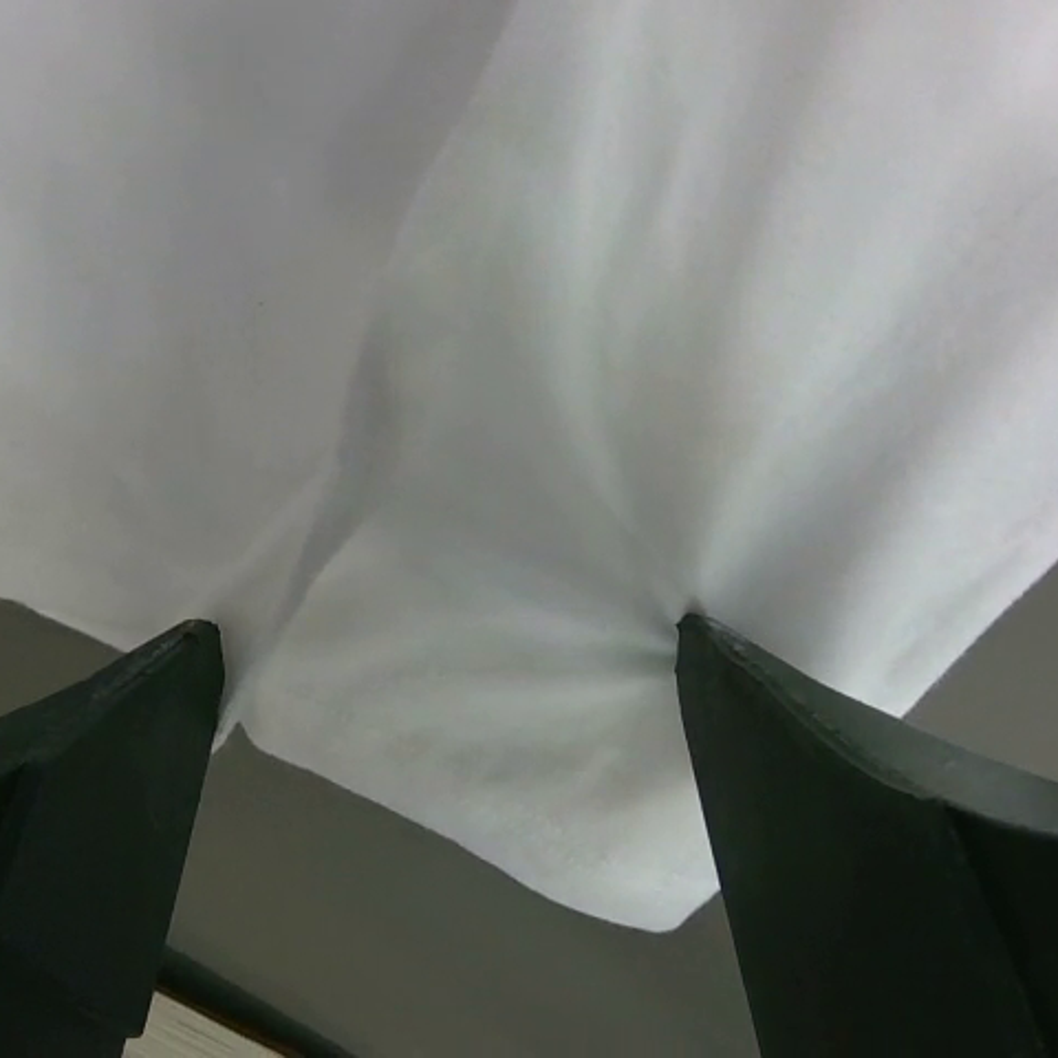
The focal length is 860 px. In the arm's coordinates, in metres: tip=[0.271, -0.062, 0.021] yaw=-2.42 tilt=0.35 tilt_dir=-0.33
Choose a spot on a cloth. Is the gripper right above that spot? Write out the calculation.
Cloth: pixel (426, 342)
Going straight down, the gripper lands at: (455, 610)
Gap right in the picture: about -0.004 m
Gap up in the picture: about 0.050 m
Picture right, in the arm's axes = (cos(yaw), sin(yaw)) = (cos(-2.42), sin(-2.42)) = (-0.751, -0.661)
Picture up, in the arm's axes = (-sin(yaw), cos(yaw)) = (0.661, -0.751)
Move = gap right * picture right + gap up * picture up = -0.004 * (-0.751, -0.661) + 0.050 * (0.661, -0.751) = (0.036, -0.035) m
Goal = tip + move = (0.271, -0.062) + (0.036, -0.035) = (0.307, -0.097) m
Distance to move = sqrt(0.036^2 + (-0.035)^2) = 0.050 m
Lined up (within 0.02 m)? 0.050 >= 0.02, so no
